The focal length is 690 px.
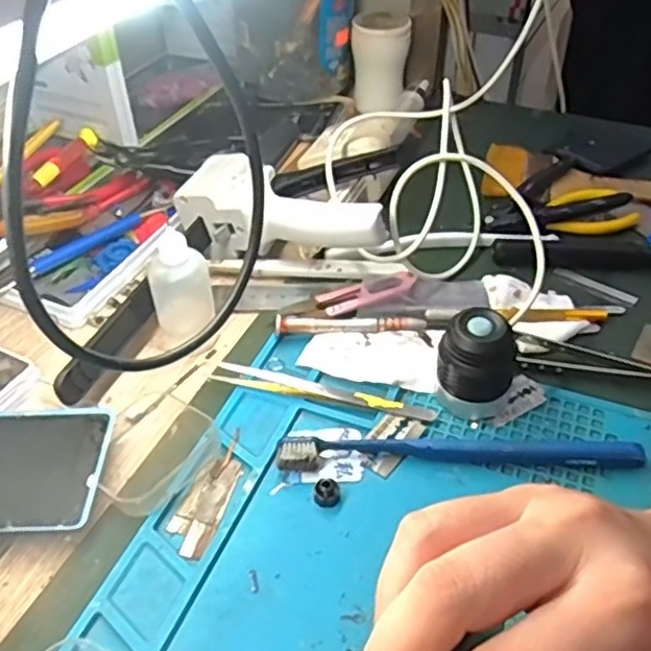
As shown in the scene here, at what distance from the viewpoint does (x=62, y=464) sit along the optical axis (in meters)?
0.35

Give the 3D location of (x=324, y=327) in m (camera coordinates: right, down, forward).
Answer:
(0.000, 0.001, 0.424)

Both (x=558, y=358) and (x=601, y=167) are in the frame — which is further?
(x=601, y=167)

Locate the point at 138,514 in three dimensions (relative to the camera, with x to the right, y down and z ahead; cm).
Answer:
(-9.1, 9.2, 33.5)

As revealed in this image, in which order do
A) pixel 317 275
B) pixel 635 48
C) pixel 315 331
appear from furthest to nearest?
1. pixel 635 48
2. pixel 317 275
3. pixel 315 331

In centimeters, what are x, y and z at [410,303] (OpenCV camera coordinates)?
(5.6, -1.5, 45.0)

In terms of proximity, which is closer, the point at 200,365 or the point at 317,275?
the point at 200,365

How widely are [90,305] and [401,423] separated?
224mm

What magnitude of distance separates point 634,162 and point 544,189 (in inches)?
3.77

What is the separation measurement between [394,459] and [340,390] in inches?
2.05

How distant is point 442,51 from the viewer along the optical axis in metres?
0.64

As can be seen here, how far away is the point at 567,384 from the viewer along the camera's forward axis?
39.7 cm

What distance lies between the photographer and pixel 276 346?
425mm

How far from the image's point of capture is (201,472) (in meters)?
0.36

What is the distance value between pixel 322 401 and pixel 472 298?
0.14 metres

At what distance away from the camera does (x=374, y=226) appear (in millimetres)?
413

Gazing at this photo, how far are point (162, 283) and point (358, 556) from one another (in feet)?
0.61

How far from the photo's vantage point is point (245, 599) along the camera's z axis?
31.0cm

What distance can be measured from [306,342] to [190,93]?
1.122 ft

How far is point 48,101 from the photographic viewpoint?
589 mm

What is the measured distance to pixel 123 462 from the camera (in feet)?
1.21

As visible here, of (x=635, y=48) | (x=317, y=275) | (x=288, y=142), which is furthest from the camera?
(x=635, y=48)

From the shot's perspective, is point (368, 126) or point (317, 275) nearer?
point (317, 275)
